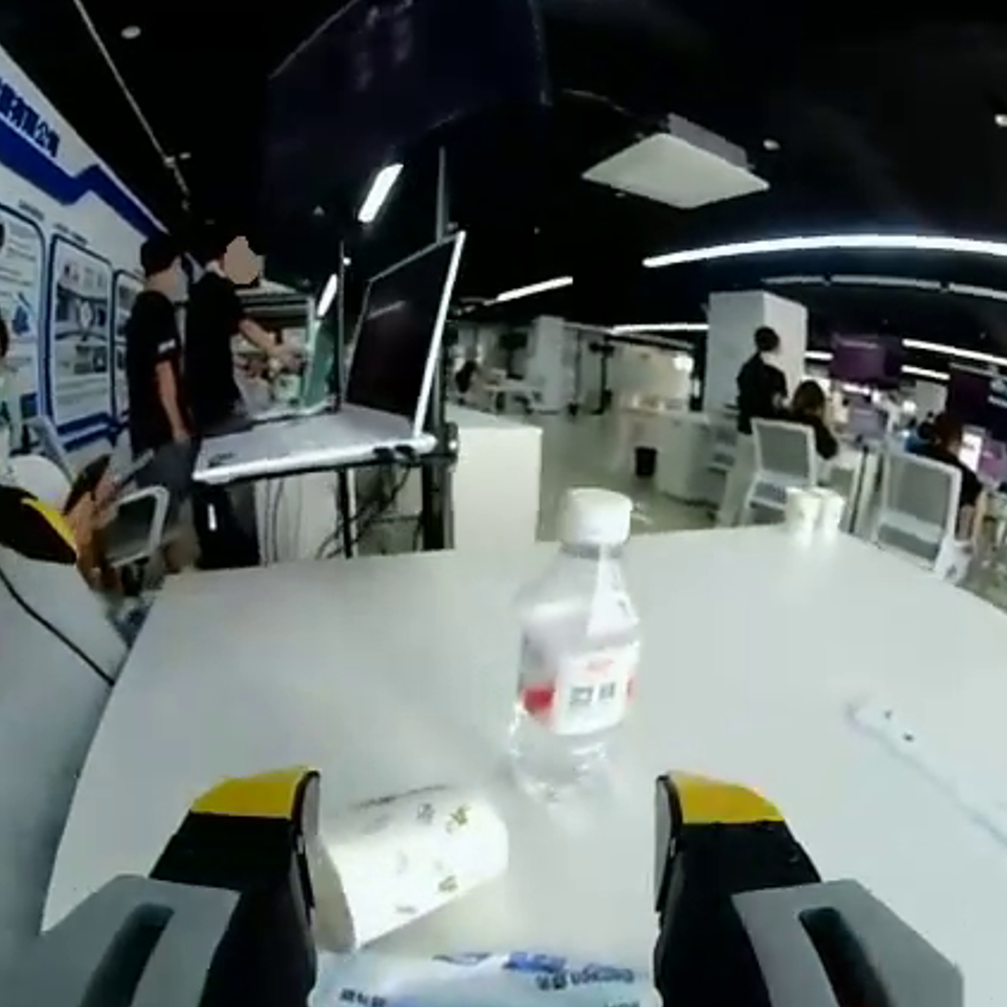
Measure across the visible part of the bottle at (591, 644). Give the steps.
Actual size ≈ 5.7 cm
Opposite edges: (520, 640), (637, 648)
Size in the image = √((637 - 520)² + (648 - 640)²) = 117 px
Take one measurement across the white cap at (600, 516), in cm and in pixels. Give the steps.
Actual size ≈ 3.1 cm
Opposite edges: (561, 514), (630, 519)
Size in the image = √((630 - 561)² + (519 - 514)²) = 69 px
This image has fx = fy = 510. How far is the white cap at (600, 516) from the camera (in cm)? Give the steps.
Distance = focal length × actual size / size in the image = 510 × 3.1 / 69 = 22.9 cm
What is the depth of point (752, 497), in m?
2.730
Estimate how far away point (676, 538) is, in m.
0.749
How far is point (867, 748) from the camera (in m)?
0.288
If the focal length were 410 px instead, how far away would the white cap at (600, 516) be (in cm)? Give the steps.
Distance = focal length × actual size / size in the image = 410 × 3.1 / 69 = 18.4 cm
